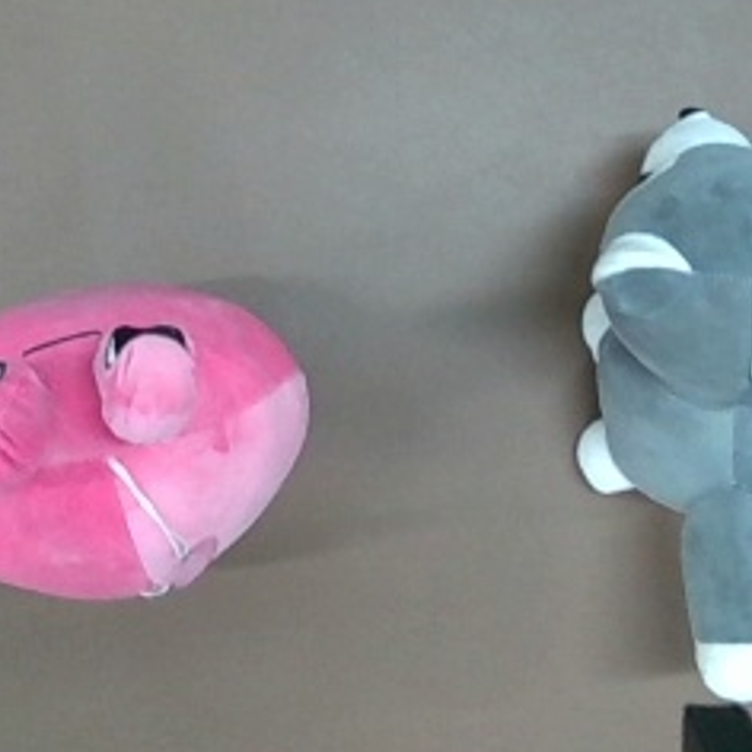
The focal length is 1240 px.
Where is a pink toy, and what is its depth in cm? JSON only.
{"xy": [94, 444], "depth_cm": 50.5}
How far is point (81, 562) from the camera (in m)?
0.542
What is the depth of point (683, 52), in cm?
66.5
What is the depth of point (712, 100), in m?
0.667
